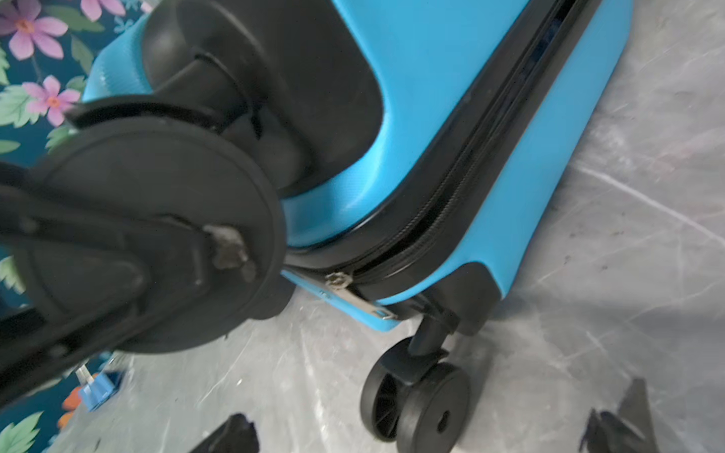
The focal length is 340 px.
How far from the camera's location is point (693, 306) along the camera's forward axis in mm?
164

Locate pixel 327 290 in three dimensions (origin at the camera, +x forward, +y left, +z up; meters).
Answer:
(0.179, 0.016, -0.031)

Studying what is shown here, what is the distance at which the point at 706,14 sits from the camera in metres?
0.26

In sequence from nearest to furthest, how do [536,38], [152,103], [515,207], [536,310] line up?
[152,103], [536,38], [515,207], [536,310]

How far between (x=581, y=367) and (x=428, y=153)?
16.1 centimetres

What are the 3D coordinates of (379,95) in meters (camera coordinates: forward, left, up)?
(0.119, -0.007, 0.042)

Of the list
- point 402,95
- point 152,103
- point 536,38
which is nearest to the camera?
point 152,103

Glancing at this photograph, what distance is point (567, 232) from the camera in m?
0.24

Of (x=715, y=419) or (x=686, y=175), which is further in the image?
(x=686, y=175)

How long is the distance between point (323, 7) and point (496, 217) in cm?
12.5

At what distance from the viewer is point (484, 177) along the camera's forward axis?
14.9cm

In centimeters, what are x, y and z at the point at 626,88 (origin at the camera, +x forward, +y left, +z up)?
(27.1, -23.6, 11.7)

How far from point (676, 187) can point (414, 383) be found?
218 mm

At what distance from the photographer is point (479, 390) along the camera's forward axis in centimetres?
21.9

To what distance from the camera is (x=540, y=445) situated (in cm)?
18.0

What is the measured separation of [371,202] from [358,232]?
13 mm

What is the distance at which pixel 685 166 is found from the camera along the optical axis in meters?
0.21

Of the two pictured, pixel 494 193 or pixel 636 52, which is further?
pixel 636 52

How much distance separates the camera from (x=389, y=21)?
0.375 ft

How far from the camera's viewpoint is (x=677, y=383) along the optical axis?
0.15 metres

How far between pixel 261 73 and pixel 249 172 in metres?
0.03

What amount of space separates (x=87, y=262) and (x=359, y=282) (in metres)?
0.09

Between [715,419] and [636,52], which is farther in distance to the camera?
[636,52]
